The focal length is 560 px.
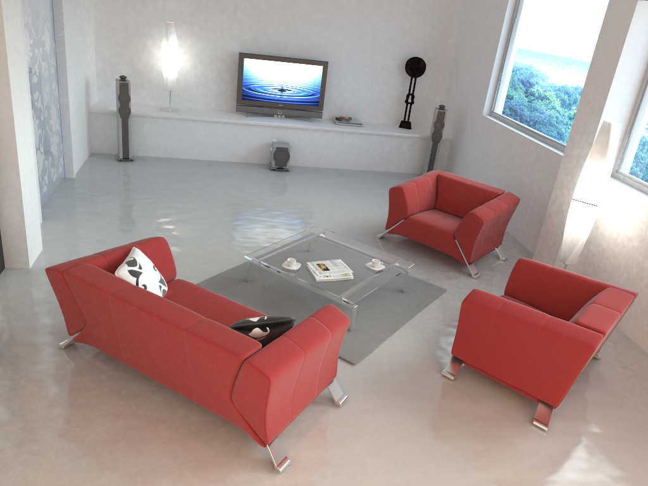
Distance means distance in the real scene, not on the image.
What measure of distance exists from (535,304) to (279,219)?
319 cm

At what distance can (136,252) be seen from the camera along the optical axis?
392 centimetres

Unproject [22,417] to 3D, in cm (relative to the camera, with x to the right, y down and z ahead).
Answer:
(-180, 104, 335)

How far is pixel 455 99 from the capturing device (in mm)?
8959

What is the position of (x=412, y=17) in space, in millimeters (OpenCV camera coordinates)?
(1387, -3520, 8757)

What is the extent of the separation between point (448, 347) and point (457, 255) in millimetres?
1522

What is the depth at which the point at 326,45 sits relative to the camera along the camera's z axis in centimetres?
872

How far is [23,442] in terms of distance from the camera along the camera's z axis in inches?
125

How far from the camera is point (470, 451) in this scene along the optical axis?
11.6 feet

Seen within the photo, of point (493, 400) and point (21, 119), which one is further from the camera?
point (21, 119)

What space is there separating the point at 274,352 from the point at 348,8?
6.94 meters

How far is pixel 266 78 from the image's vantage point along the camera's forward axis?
854 centimetres

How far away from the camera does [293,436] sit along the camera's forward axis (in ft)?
11.4

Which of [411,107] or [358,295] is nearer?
[358,295]

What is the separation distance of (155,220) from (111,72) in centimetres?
339

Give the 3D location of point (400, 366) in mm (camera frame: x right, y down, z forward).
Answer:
(584, 939, 4261)

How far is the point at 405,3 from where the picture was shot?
28.4ft

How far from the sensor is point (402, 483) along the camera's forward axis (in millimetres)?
3224

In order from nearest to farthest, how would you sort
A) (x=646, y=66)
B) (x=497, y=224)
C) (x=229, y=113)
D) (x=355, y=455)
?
(x=355, y=455)
(x=646, y=66)
(x=497, y=224)
(x=229, y=113)

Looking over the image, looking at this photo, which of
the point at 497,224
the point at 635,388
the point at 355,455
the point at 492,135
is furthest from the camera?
the point at 492,135

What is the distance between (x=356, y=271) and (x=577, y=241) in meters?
2.12

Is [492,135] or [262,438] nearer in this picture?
[262,438]

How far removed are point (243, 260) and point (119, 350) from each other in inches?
83.5
